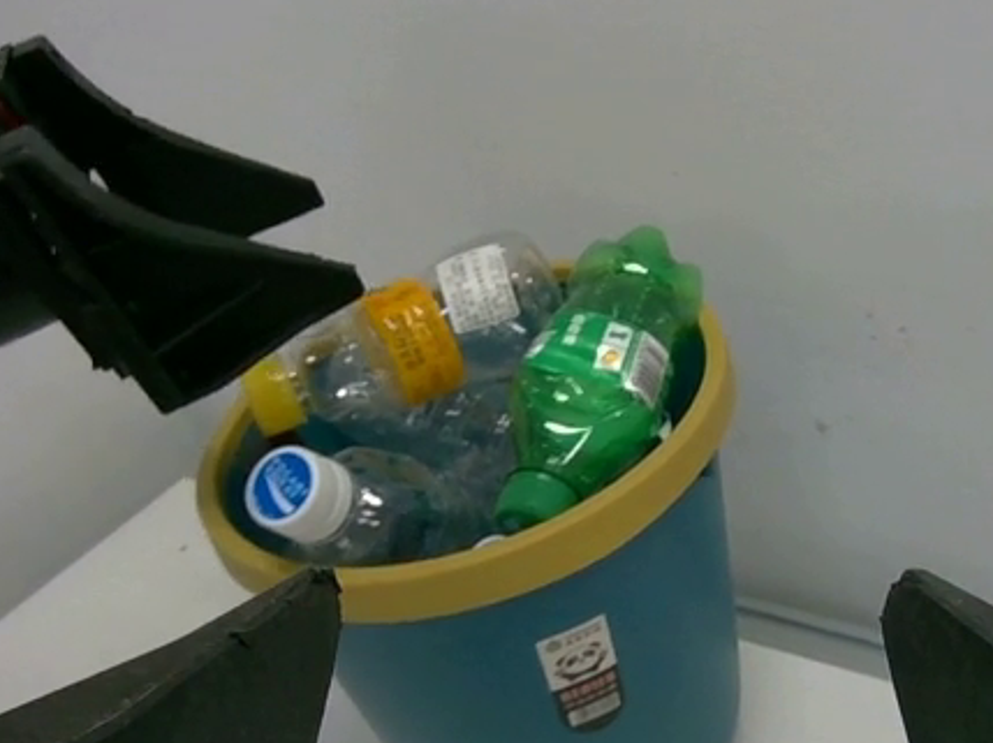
### To grasp the green bottle @ (589,401), what opening width is needed?
A: 1.5 in
B: 2.3 in
B

### What's the z-distance of the blue-capped bottle @ (362,505) from the camera?
A: 13.2 in
B: 23.2 in
A

